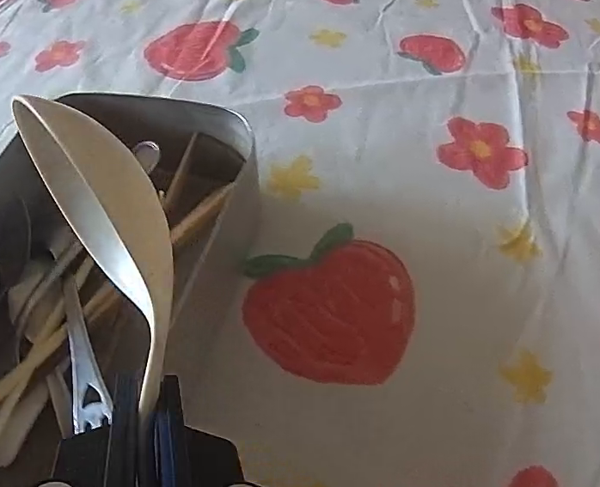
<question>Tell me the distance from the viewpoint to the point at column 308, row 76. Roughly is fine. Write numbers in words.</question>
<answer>Thirteen inches.</answer>
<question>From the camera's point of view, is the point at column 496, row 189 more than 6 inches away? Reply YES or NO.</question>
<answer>YES.</answer>
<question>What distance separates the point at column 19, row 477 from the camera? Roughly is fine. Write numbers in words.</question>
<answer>Seven inches.</answer>
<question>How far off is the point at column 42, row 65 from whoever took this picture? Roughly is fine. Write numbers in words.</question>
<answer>Fourteen inches.</answer>
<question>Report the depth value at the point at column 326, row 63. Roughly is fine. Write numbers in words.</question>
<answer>Fourteen inches.</answer>
